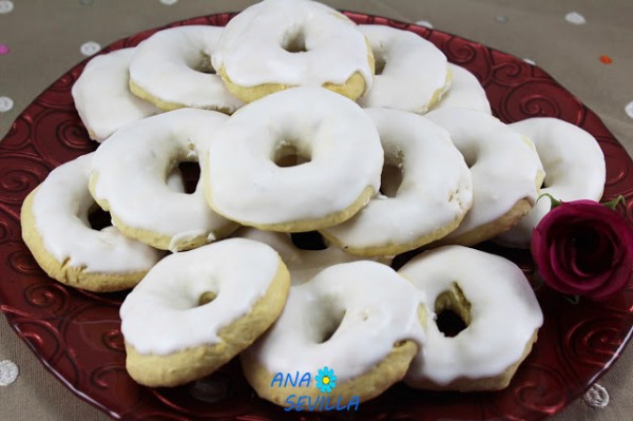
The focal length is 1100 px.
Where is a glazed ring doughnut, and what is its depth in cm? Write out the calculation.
Pixel: (342, 332)
Edges: (245, 375), (422, 297)
Apparent size = sqrt((422 - 245)**2 + (375 - 297)**2) = 193 px
Real size ~ 7.7 cm
Depth = focal length * real size / apparent size = 1100 * 7.7 / 193 = 43.9 cm
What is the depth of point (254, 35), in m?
0.529
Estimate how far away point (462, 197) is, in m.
0.477
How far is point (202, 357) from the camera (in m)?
0.429
